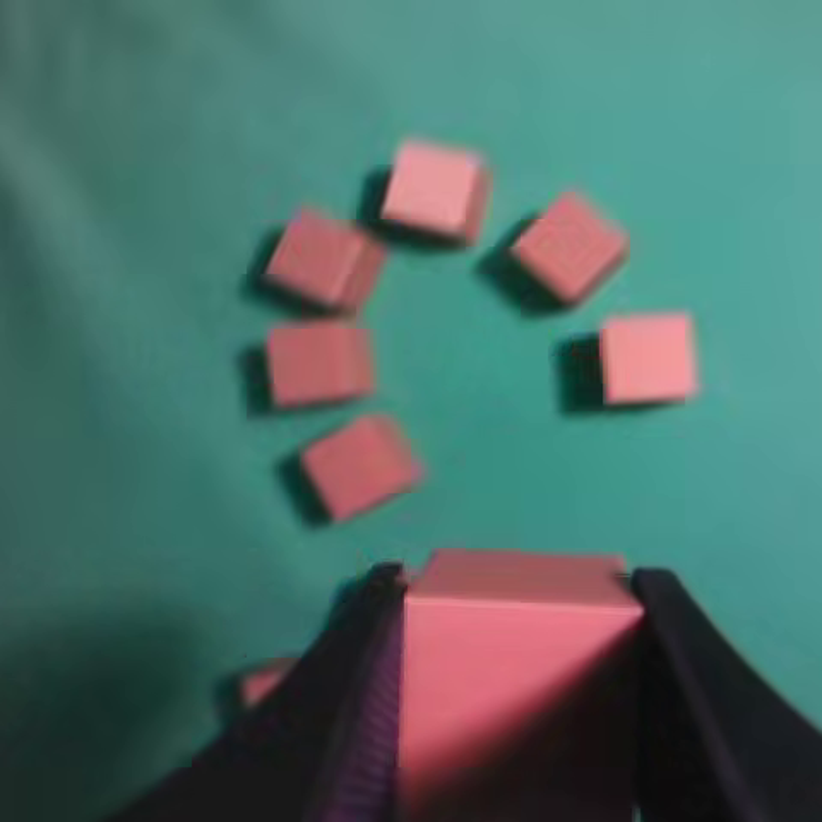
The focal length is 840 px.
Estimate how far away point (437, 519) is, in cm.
33.1
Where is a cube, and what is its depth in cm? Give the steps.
Location: (572, 247)
Endpoints: (540, 216), (603, 279)
Apparent size = sqrt((603 - 540)^2 + (279 - 216)^2) = 89 px
Actual size: about 3.3 cm
Distance = focal length * actual size / apparent size = 840 * 3.3 / 89 = 31.1 cm
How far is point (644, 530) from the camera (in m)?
0.321
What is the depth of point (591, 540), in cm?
32.3
